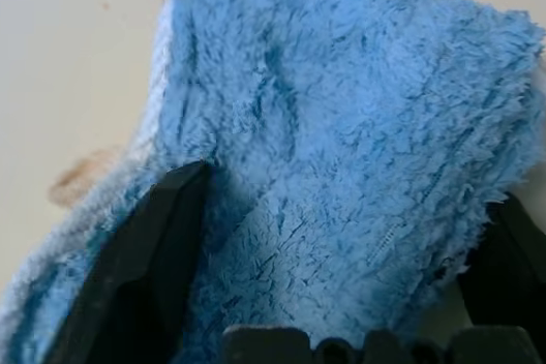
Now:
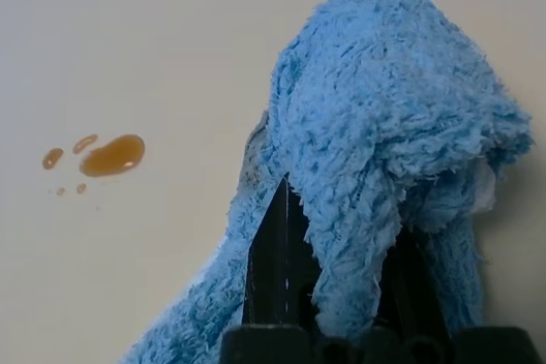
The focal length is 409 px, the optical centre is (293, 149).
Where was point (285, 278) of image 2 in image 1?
on the gripper
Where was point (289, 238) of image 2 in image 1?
on the gripper
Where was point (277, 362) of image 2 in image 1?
on the gripper
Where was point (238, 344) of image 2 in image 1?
on the gripper
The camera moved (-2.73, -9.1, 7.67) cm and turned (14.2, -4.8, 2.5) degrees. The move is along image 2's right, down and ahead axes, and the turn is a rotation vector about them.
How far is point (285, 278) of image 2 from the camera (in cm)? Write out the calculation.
Same point in image 1: it moves with the camera, so can't triangulate
Depth ≈ 7.6 cm
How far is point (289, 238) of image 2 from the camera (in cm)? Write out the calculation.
Same point in image 1: it moves with the camera, so can't triangulate
Depth ≈ 8.2 cm
